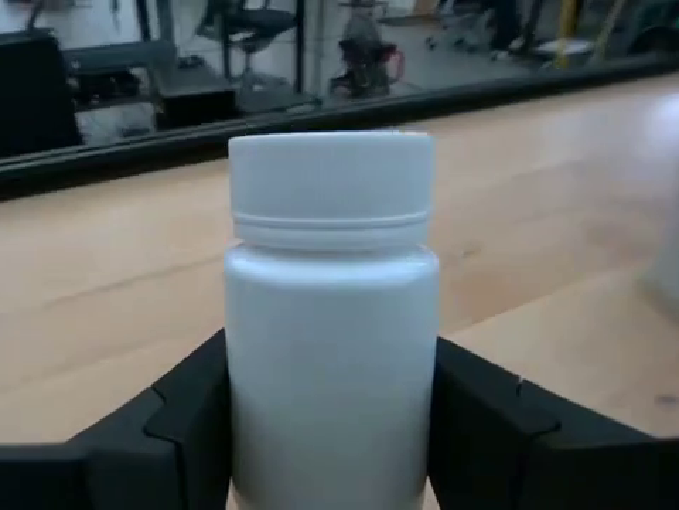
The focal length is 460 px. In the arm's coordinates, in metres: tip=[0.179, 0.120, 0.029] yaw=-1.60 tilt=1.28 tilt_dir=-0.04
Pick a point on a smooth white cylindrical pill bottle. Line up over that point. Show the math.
Smooth white cylindrical pill bottle: pixel (331, 326)
Going straight down, the gripper lands at: (300, 450)
Gap right in the image: about -0.001 m
Gap up in the image: about -0.023 m, after correcting for the viewing angle (in raw pixels, the point is above the landing spot)
Image right, in the arm's axes = (cos(yaw), sin(yaw)) = (cos(-1.60), sin(-1.60)) = (-0.029, -1.000)
Image up, in the arm's axes = (-sin(yaw), cos(yaw)) = (1.000, -0.029)
Move = gap right * image right + gap up * image up = -0.001 * (-0.029, -1.000) + (-0.023) * (1.000, -0.029) = (-0.023, 0.002) m
Target = tip + move = (0.179, 0.120) + (-0.023, 0.002) = (0.156, 0.122) m
Length of the move = sqrt((-0.023)^2 + 0.002^2) = 0.023 m
Lined up before the move (within 0.02 m)? 0.023 >= 0.02, so no
